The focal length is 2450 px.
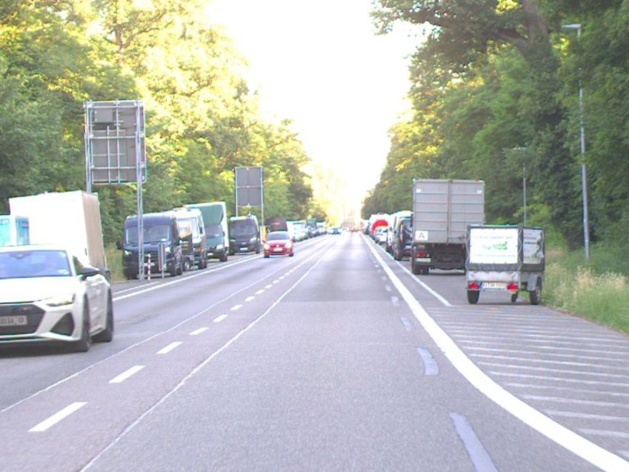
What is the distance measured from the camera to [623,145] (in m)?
76.8

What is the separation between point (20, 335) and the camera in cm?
3211

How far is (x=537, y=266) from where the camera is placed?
4985 cm

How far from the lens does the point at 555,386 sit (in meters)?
23.9

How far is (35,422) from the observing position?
19.6 meters

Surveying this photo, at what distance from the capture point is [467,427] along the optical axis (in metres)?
18.7
